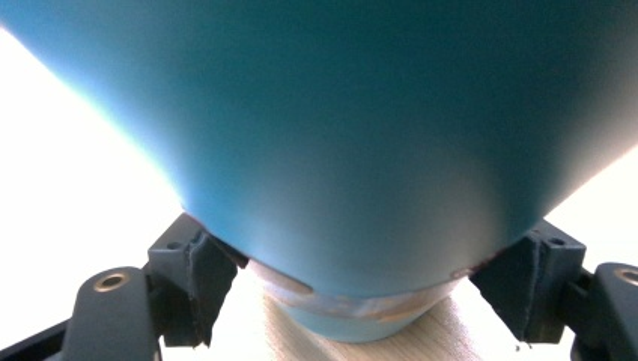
real distance the spot at x=75, y=148 to the spot at x=60, y=121	1.1 inches.
depth reading for the spot at x=60, y=289	4.9 inches.
the spot at x=581, y=200 depth (from camera)	5.2 inches.
the spot at x=127, y=242 vs the spot at x=75, y=148 closest	The spot at x=127, y=242.
farther from lens, the spot at x=60, y=121 or the spot at x=33, y=208	The spot at x=60, y=121.
the spot at x=127, y=242 to the spot at x=60, y=289 dist	1.1 inches.
